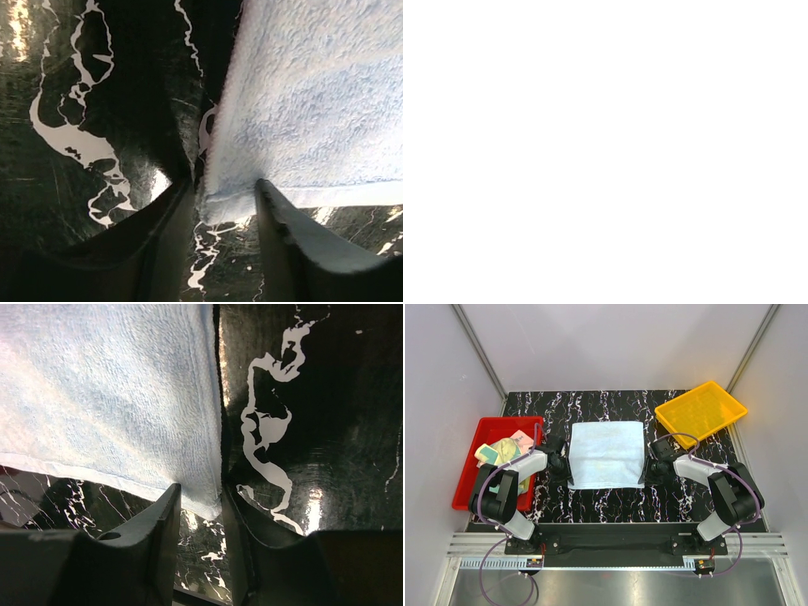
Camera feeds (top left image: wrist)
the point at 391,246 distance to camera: 9.1 in.
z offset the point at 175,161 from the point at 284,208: 1.4 in.
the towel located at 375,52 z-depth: 4.7 in.
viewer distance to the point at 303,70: 4.7 in.
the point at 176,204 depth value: 4.6 in.
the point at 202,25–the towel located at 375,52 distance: 2.4 in.
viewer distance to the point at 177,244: 4.9 in.
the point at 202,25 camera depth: 4.2 in.
